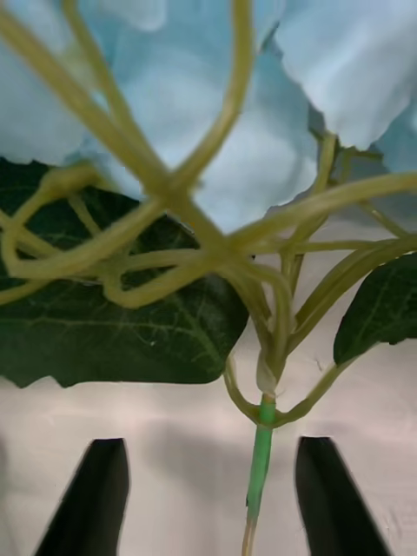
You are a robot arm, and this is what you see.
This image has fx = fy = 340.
- distance from camera to the surface at column 383, row 420: 10.4 cm
- farther target (the surface at column 161, row 230, the surface at column 121, row 433): The surface at column 121, row 433
- the surface at column 106, row 418 distance to camera: 11.8 cm
- lens-to-surface at column 248, row 391 distance: 11.1 cm
- Distance (the surface at column 106, row 418, the surface at column 254, row 334): 5.9 cm
